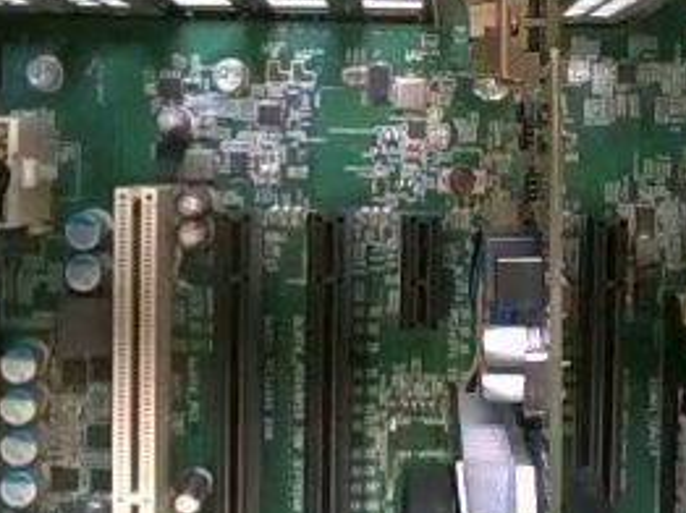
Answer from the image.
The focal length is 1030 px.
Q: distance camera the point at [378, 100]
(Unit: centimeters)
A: 23.0 cm
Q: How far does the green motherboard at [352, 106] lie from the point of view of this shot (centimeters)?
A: 23.1 cm
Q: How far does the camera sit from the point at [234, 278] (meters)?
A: 0.230 m
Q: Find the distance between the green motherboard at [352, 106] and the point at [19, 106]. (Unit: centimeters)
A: 7.5 cm
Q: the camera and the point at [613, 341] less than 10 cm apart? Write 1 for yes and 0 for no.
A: 0
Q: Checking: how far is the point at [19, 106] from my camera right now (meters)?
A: 0.236 m
